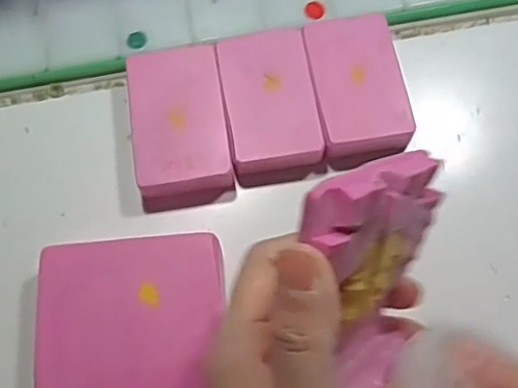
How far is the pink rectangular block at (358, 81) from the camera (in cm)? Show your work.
Edge pixels: (347, 17), (374, 158)
Real span ~ 7.1 cm
Apparent span = sqrt((374 - 347)**2 + (158 - 17)**2) = 144 px
Focal length ~ 620 px
Distance = focal length * real span / apparent span = 620 * 7.1 / 144 = 30.6 cm
